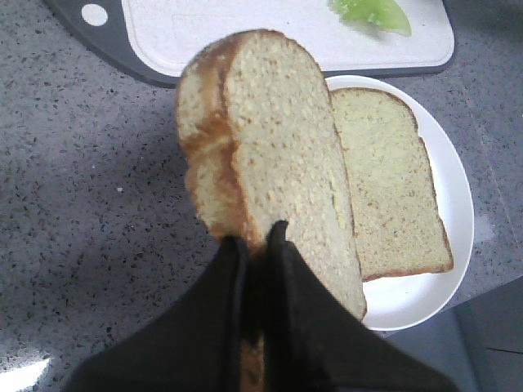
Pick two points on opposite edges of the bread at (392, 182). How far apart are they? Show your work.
Physical size ≈ 13.9 cm
Endpoints: (376, 89), (408, 275)
Size in pixels = √((408 - 376)² + (275 - 89)²) = 189 px
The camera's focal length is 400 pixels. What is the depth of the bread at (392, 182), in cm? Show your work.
Distance = focal length · physical size / size in pixels = 400 · 13.9 / 189 = 29.4 cm
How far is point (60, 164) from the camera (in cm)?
23.0
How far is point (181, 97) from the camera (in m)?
0.121
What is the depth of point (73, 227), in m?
0.224
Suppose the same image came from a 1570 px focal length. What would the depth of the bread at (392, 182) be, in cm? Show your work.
Distance = focal length · physical size / size in pixels = 1570 · 13.9 / 189 = 115.5 cm
